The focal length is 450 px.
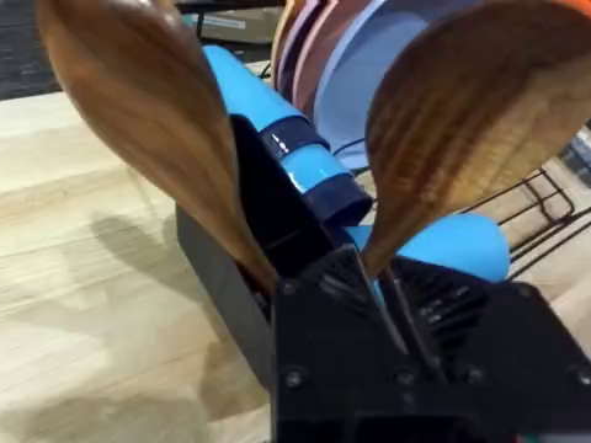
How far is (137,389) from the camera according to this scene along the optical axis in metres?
0.283

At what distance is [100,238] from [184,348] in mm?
103

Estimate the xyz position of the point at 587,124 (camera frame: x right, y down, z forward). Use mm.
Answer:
(355, -117, 566)

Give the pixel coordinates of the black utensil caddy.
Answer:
[221,289]

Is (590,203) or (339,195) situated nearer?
(339,195)

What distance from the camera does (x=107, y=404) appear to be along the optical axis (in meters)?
0.273

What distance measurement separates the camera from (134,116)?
17.4 centimetres

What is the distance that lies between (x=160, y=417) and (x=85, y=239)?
13.7cm

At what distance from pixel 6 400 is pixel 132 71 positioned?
0.708 ft

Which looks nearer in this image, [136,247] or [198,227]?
[198,227]

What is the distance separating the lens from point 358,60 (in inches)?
13.91

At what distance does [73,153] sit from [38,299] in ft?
0.409

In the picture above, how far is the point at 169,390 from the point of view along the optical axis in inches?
11.39

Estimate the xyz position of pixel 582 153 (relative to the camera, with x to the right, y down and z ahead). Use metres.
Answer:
(0.345, -0.082, 0.559)

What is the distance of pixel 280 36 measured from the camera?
336mm

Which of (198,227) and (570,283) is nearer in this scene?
(198,227)

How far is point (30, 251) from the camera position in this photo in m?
0.303

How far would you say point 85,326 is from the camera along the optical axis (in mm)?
291
